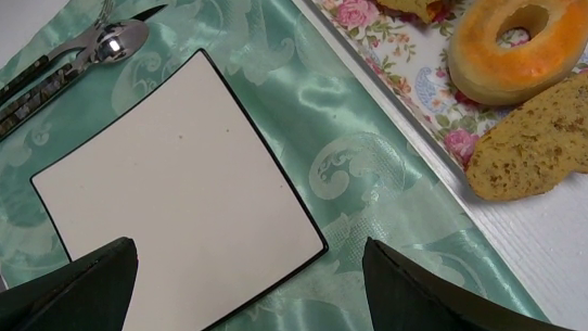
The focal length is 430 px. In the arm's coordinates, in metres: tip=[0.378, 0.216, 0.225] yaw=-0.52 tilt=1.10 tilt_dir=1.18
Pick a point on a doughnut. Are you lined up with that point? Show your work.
Doughnut: pixel (545, 4)
Where the gripper would land if lowered straight down: (324, 270)
Offset right in the image ≈ 0.164 m
Offset up in the image ≈ 0.179 m
Image right, in the arm's axes = (cos(yaw), sin(yaw)) = (cos(-0.52), sin(-0.52)) = (0.868, -0.497)
Image up, in the arm's axes = (-sin(yaw), cos(yaw)) = (0.497, 0.868)
Move = offset right × image right + offset up × image up = 0.164 × (0.868, -0.497) + 0.179 × (0.497, 0.868) = (0.231, 0.074) m
Target = tip + move = (0.378, 0.216) + (0.231, 0.074) = (0.609, 0.290) m
Distance to move = √(0.231² + 0.074²) = 0.243 m
Lined up (within 0.02 m)? 0.243 ≥ 0.02, so no
